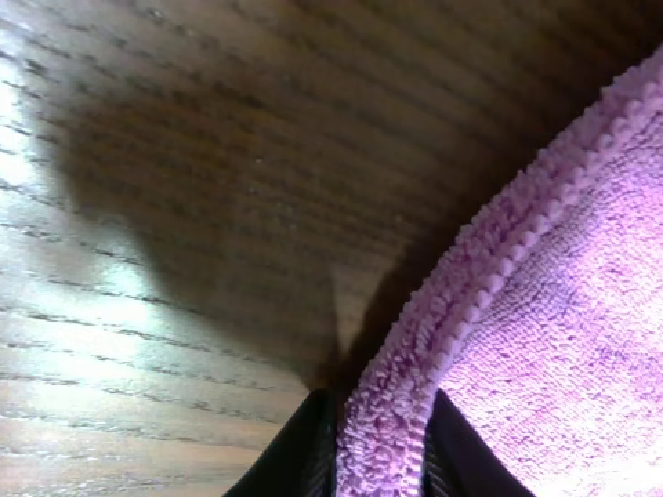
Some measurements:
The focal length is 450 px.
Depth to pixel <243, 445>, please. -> 103 mm
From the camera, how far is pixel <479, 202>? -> 79 mm
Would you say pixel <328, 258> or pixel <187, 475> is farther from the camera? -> pixel <187, 475>
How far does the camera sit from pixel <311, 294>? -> 82 mm
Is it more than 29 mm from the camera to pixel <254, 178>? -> yes
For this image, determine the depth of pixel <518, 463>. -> 115 mm
